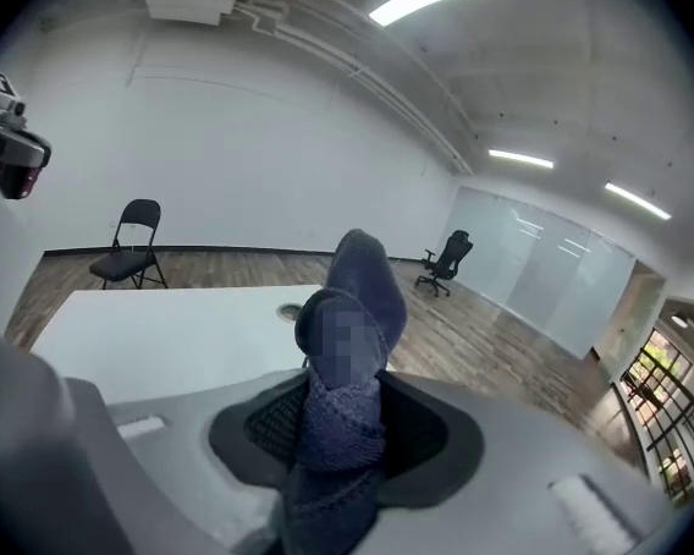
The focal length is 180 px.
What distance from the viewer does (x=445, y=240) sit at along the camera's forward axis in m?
4.083

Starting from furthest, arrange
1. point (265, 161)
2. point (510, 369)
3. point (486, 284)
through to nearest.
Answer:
point (486, 284) → point (265, 161) → point (510, 369)

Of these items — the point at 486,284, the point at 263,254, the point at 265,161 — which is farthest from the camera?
the point at 486,284

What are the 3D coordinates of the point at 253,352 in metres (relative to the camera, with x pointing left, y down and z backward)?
(0.134, 0.107, -0.236)

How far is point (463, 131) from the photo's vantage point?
276.1 cm

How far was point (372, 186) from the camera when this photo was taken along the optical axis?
2.838m

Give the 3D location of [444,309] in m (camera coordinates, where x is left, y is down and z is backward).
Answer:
(-1.304, 0.431, -2.292)

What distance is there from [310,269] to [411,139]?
2.844m

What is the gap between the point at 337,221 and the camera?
284.4 centimetres

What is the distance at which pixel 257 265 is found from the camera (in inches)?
83.40

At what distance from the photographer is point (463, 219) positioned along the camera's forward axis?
369.1cm

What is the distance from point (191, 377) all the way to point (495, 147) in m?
5.062

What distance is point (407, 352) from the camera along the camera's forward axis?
139.1 cm

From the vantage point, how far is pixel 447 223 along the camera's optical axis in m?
3.999

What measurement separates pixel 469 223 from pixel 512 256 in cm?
116.8

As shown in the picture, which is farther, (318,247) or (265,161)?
(318,247)

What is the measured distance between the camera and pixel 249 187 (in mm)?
2018

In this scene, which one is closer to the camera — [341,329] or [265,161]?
[341,329]

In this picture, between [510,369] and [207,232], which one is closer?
[510,369]

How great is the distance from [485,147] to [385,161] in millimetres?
2505

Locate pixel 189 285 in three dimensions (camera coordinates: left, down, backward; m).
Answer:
(1.458, 0.067, -1.416)

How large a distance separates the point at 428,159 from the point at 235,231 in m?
3.608

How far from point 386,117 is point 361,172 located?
1030mm
